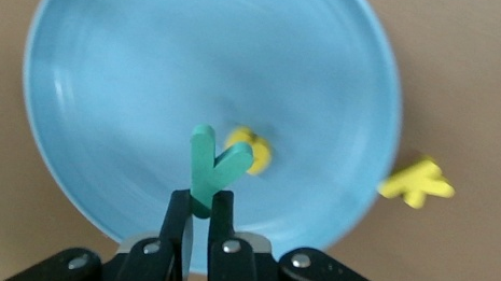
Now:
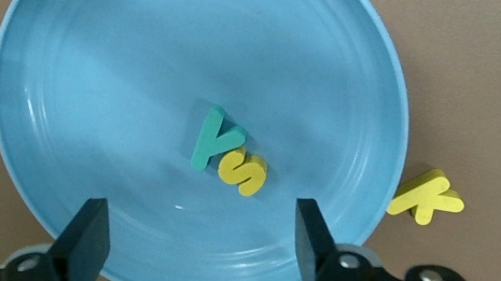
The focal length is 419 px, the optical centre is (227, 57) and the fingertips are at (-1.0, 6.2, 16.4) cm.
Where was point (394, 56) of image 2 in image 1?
[389, 51]
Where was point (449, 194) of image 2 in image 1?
[441, 181]
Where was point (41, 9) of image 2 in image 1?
[71, 2]
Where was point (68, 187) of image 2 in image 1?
[91, 164]
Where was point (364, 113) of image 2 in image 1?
[361, 103]
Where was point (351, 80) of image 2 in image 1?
[350, 72]
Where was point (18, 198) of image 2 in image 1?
[47, 172]
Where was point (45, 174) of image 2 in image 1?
[71, 152]
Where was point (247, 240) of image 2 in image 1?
[250, 216]
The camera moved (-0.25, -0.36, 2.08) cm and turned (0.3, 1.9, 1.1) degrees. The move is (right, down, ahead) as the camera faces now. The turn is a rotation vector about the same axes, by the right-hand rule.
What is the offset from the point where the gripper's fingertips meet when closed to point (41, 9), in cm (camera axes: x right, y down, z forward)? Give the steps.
In image 1: (71, 2)
Lens distortion: small
Without the rotation = (71, 2) rotated by (-0.3, -1.9, -1.1) degrees = (54, 7)
Disparity in x = 54 - 41 = 13 px
Pixels from centre = 54 - 227 = -173 px
Depth = (focal length * move right - pixels from centre * move ahead) / disparity = (419 * (-0.25) - (-173) * 2.08) / 13 = (-104.75 - (-359.84)) / 13 = 255.09 / 13 = 19.6 cm
Right of the camera = (x - centre x) * depth / focal length = (41 - 227) * 19.6 / 419 = -8.7 cm
Down from the camera = (y - centre y) * depth / focal length = (9 - 57) * 19.6 / 419 = -2.2 cm
Offset = (right, down, depth) - fingertips = (-8.7, -2.2, 19.6) - (-1.0, 6.2, 16.4) = (-7.7, -8.4, 3.2) cm
Between the fingers? no
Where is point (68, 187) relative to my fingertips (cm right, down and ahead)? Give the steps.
In image 1: (91, 164)
Lens distortion: small
Without the rotation = (91, 164) rotated by (-0.3, -1.9, -1.1) degrees = (77, 170)
Disparity in y = 170 - 187 = -17 px
Pixels from centre = 170 - 57 = 113 px
Depth = (focal length * move down - pixels from centre * move ahead) / disparity = (419 * (-0.36) - 113 * 2.08) / (-17) = (-150.84 - 235.04) / (-17) = -385.88 / (-17) = 22.7 cm
Right of the camera = (x - centre x) * depth / focal length = (68 - 227) * 22.7 / 419 = -8.6 cm
Down from the camera = (y - centre y) * depth / focal length = (187 - 57) * 22.7 / 419 = 7.0 cm
Offset = (right, down, depth) - fingertips = (-8.6, 7.0, 22.7) - (-1.0, 6.2, 16.4) = (-7.6, 0.8, 6.3) cm
Between the fingers? no
